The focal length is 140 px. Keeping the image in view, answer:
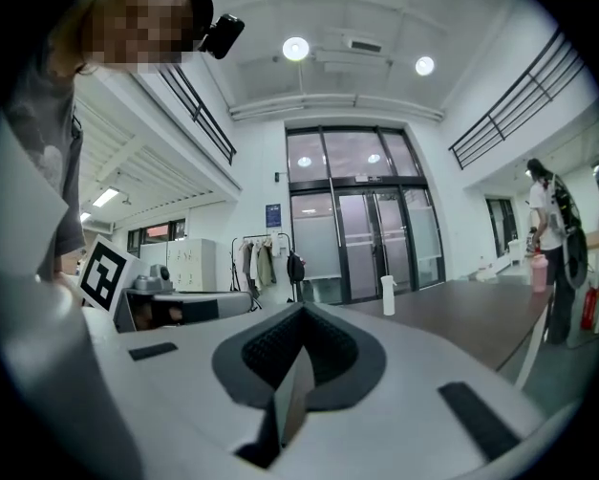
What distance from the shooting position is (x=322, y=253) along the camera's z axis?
9.079 ft

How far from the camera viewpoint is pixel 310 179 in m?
2.94

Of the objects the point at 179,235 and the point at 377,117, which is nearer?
the point at 377,117

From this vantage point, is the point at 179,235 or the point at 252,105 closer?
the point at 252,105

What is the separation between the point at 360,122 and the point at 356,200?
2.16 meters

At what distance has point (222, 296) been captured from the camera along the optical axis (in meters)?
0.13

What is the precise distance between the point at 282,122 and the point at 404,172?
3150 millimetres

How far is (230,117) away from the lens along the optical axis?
2619 millimetres

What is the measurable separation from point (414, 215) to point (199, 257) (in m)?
4.33

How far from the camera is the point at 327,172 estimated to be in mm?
2912

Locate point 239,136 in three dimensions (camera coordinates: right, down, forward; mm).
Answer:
(-1498, -2538, 2915)

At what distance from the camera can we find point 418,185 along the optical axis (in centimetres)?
260.2

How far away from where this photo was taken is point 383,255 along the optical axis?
262.6cm

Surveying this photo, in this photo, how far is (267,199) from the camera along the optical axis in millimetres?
2651

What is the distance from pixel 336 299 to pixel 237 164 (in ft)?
11.60

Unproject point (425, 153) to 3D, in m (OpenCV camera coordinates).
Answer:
(2.952, -2.001, 2.362)

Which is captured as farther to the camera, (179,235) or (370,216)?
(179,235)
